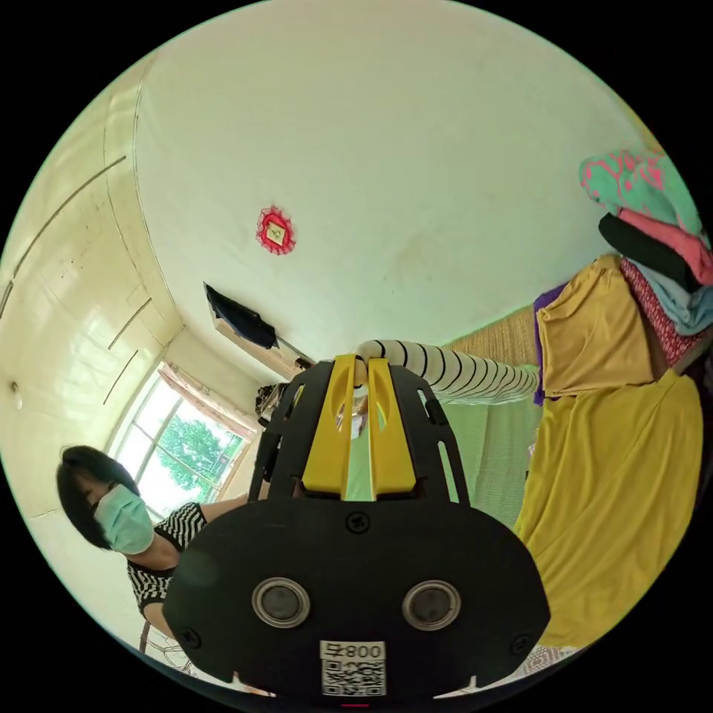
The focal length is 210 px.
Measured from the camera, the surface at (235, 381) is 3.49 metres away.
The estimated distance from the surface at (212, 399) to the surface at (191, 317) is 1.48 metres.
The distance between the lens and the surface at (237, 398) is 3.43 metres.
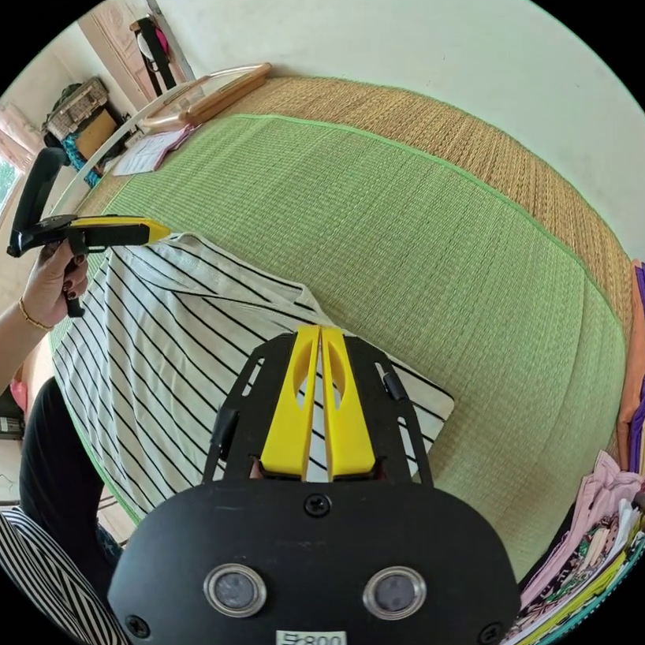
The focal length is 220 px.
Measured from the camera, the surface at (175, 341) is 0.27 metres away.
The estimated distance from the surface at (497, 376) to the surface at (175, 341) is 0.42 metres.
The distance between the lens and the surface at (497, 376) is 0.21 metres.
